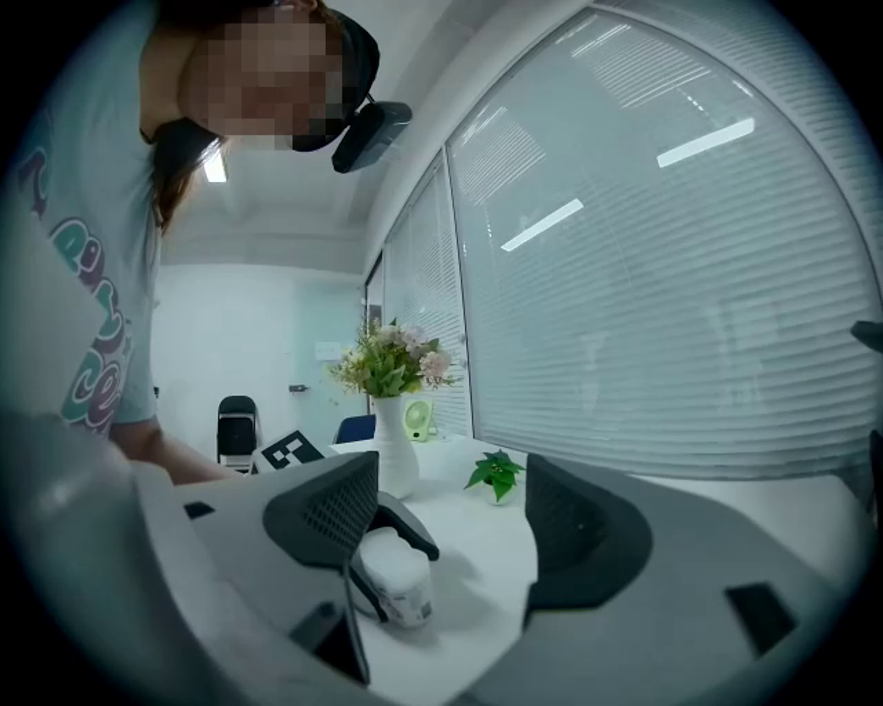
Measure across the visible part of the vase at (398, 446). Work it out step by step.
Physical size ≈ 6.5 cm
Endpoints: (376, 449), (411, 445)
Size in the image = sqrt((411 - 376)^2 + (449 - 445)^2) = 35 px
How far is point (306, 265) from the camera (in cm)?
215.1
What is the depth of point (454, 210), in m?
0.840
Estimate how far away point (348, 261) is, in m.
2.435
